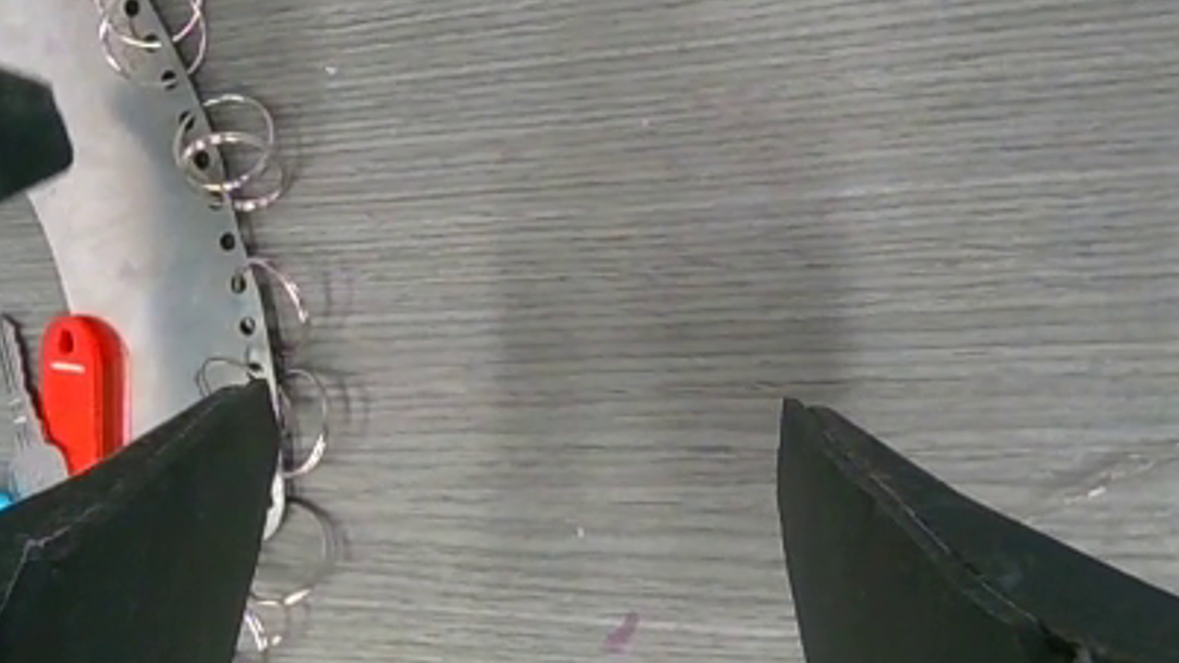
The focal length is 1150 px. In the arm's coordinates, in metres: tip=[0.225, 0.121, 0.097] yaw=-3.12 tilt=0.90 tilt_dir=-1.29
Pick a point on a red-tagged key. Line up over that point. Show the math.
Red-tagged key: at (83, 353)
Going straight down, the gripper lands at: (659, 376)
Gap right in the picture ≈ -0.130 m
Gap up in the picture ≈ 0.002 m
Picture right, in the arm's axes = (cos(yaw), sin(yaw)) = (cos(-3.12), sin(-3.12)) = (-1.000, -0.022)
Picture up, in the arm's axes = (-sin(yaw), cos(yaw)) = (0.022, -1.000)
Move = gap right · picture right + gap up · picture up = -0.130 · (-1.000, -0.022) + 0.002 · (0.022, -1.000) = (0.130, 0.001) m
New position = tip + move = (0.225, 0.121) + (0.130, 0.001) = (0.355, 0.122) m
Length of the move = √(0.130² + 0.001²) = 0.130 m
Lined up before the move (within 0.02 m)? 0.130 ≥ 0.02, so no
